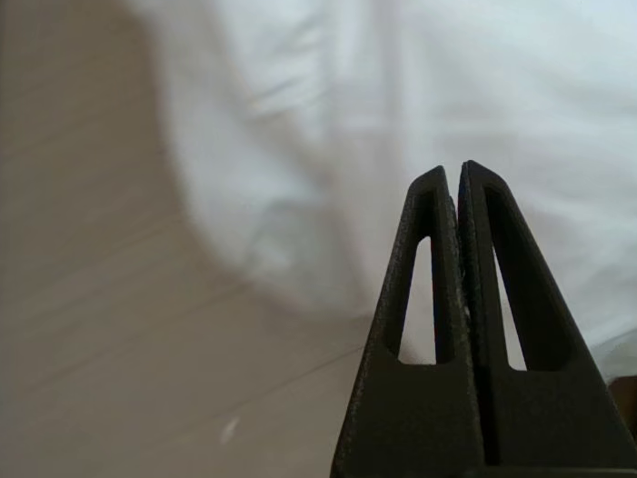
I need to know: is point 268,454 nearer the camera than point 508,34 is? Nope.
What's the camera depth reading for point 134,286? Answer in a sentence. Along the camera's viewing axis, point 134,286 is 117.5 centimeters out.
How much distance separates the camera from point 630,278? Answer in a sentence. The estimated depth of point 630,278 from the camera is 28.1 centimeters.
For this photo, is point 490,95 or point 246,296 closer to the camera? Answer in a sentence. When point 490,95 and point 246,296 are compared by distance to the camera, the closer is point 490,95.
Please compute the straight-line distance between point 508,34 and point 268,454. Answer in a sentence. The segment joining point 508,34 and point 268,454 has a length of 81.3 centimeters.
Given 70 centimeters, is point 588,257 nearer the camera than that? Yep.
